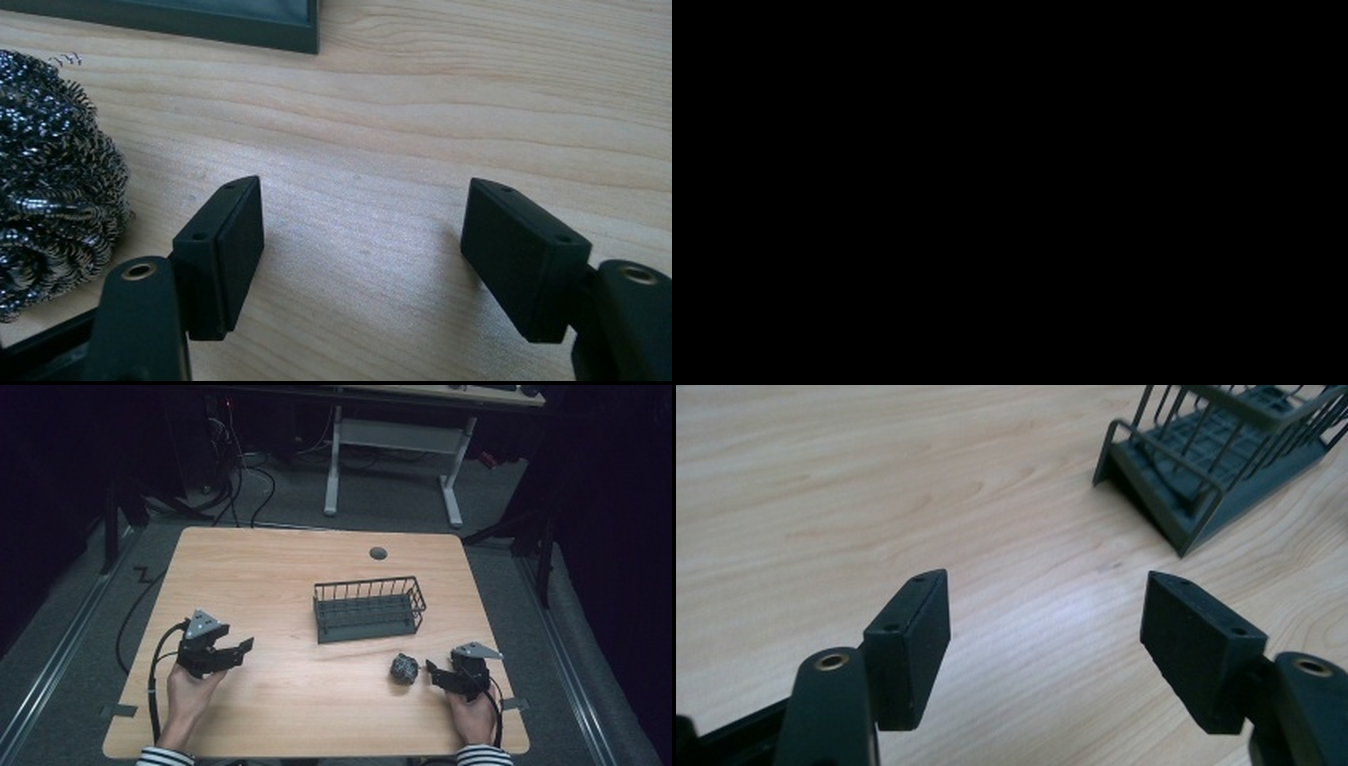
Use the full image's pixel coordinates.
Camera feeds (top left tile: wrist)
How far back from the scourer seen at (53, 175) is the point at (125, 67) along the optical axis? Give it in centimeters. 7.1 centimetres
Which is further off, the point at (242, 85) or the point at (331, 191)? the point at (242, 85)
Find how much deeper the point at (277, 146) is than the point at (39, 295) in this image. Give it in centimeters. 4.1 centimetres
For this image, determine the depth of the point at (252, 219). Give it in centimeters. 8.4 centimetres
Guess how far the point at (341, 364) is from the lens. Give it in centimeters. 9.0 centimetres
